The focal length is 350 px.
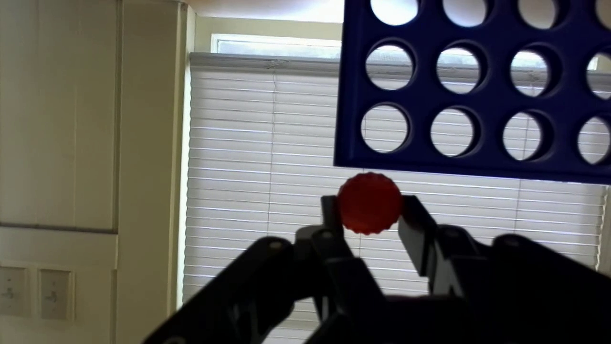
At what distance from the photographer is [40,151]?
0.77 m

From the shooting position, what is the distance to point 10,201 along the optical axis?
0.78 metres

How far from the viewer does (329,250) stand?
0.12m

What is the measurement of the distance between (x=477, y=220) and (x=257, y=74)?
570 mm

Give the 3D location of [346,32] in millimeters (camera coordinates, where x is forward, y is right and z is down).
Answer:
(181, 20, -74)

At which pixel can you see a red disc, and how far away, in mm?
(370, 203), 154 mm

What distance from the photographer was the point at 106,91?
29.35 inches

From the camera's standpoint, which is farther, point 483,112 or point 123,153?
point 123,153

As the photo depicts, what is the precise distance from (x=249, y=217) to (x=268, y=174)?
0.346 ft

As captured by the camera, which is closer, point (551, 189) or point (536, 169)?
point (536, 169)

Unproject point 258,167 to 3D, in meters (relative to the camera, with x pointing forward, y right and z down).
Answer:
(0.767, -0.106, -0.016)

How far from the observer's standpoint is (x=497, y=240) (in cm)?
12.1

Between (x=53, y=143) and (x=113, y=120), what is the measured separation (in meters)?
0.15

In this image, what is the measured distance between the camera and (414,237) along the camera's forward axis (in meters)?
0.15

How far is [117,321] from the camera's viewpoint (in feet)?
2.60

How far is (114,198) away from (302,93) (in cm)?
46.9

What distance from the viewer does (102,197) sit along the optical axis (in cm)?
76.7

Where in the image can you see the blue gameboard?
[493,102]
